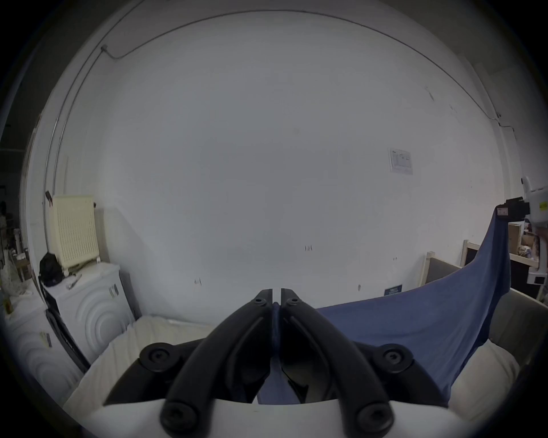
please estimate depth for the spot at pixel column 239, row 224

About 830 mm

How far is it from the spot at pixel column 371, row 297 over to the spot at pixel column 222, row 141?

About 1326 mm

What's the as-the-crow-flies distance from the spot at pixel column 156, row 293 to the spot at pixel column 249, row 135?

About 1180 mm

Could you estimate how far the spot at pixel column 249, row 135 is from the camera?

About 788 mm

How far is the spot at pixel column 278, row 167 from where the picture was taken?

About 807 mm

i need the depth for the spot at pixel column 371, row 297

About 880 mm

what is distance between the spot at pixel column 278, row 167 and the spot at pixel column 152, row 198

About 774 mm

